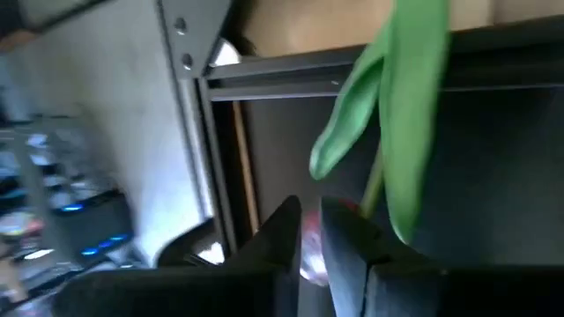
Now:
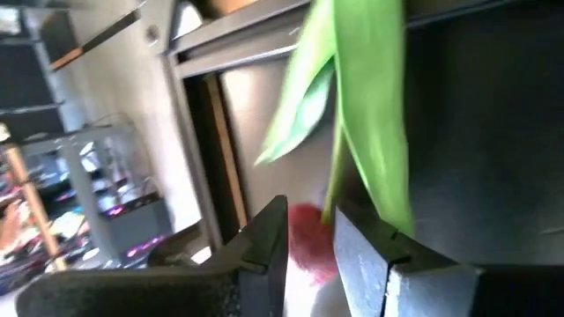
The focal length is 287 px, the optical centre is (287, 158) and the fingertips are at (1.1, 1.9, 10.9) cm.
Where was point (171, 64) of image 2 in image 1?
[202, 88]
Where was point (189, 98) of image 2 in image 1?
[215, 118]
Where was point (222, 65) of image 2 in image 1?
[257, 96]
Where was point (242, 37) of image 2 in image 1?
[283, 78]
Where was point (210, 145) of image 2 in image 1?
[231, 158]
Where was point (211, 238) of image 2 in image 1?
[225, 238]
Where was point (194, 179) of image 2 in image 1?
[213, 188]
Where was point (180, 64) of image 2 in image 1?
[210, 89]
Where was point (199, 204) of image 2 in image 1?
[214, 207]
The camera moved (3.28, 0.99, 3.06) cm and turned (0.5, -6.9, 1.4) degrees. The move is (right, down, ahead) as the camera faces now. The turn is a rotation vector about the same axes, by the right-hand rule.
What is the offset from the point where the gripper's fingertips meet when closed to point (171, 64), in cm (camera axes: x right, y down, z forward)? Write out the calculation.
Same point in image 1: (202, 88)
Lens distortion: small
With the camera's turn undone = (202, 88) rotated by (-0.5, 6.9, -1.4) degrees = (237, 94)
Disparity in x = 237 - 171 = 66 px
Pixels from centre = 237 - 287 = -50 px
Depth = (focal length × move right - pixels from centre × move ahead) / disparity = (287 × 3.28 - (-50) × 3.06) / 66 = (941.36 - (-153)) / 66 = 1094.36 / 66 = 16.6 cm
Right of the camera = (x - centre x) × depth / focal length = (171 - 287) × 16.6 / 287 = -6.7 cm
Down from the camera = (y - centre y) × depth / focal length = (64 - 158) × 16.6 / 287 = -5.4 cm
From the fingertips = (right, down, depth) - fingertips = (-6.7, -5.4, 16.6) - (1.1, 1.9, 10.9) = (-7.8, -7.3, 5.7) cm
Between the fingers? no
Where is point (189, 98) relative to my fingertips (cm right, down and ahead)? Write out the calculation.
Same point in image 1: (215, 118)
Lens distortion: small
With the camera's turn undone = (215, 118) rotated by (-0.5, 6.9, -1.4) degrees = (250, 123)
Disparity in x = 250 - 189 = 61 px
Pixels from centre = 250 - 287 = -37 px
Depth = (focal length × move right - pixels from centre × move ahead) / disparity = (287 × 3.28 - (-37) × 3.06) / 61 = (941.36 - (-113.22)) / 61 = 1054.58 / 61 = 17.3 cm
Right of the camera = (x - centre x) × depth / focal length = (189 - 287) × 17.3 / 287 = -5.9 cm
Down from the camera = (y - centre y) × depth / focal length = (98 - 158) × 17.3 / 287 = -3.6 cm
From the fingertips = (right, down, depth) - fingertips = (-5.9, -3.6, 17.3) - (1.1, 1.9, 10.9) = (-7.0, -5.5, 6.4) cm
Between the fingers? no
